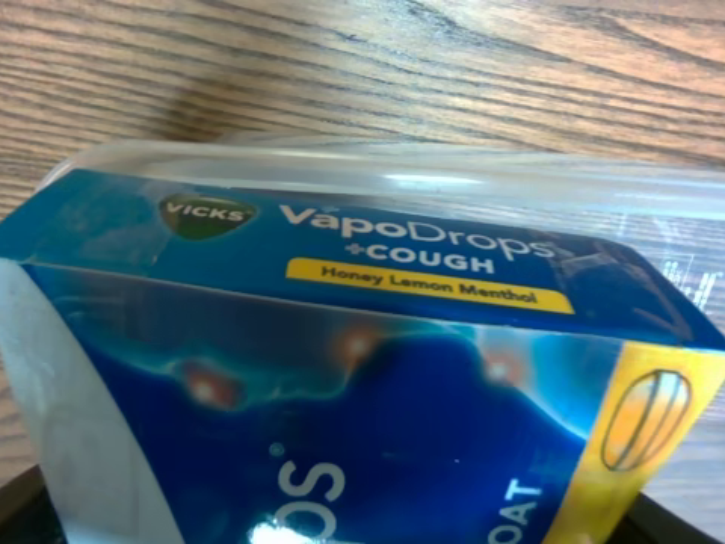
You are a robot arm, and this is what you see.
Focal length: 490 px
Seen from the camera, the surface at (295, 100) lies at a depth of 17 cm.
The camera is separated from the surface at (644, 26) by 17 cm.
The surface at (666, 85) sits 18 cm from the camera.
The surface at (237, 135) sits 17 cm from the camera.
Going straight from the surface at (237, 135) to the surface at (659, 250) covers 17 cm.
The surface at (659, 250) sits 21 cm from the camera.
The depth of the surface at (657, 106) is 18 cm.
